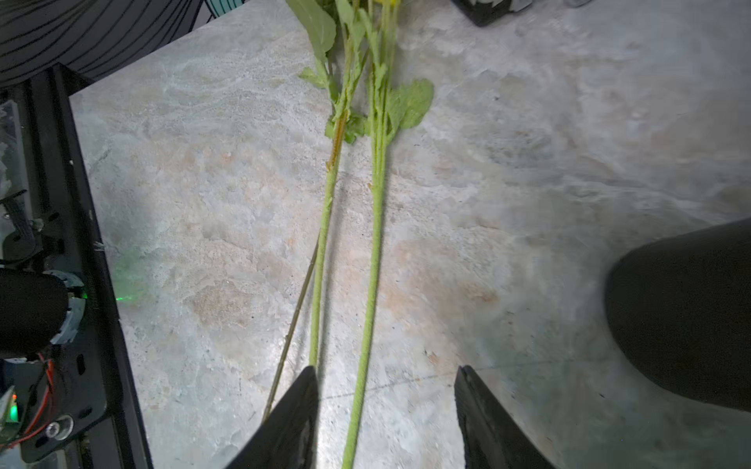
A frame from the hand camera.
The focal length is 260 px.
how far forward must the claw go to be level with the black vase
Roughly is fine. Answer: approximately 6 cm
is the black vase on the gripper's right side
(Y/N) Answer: Y
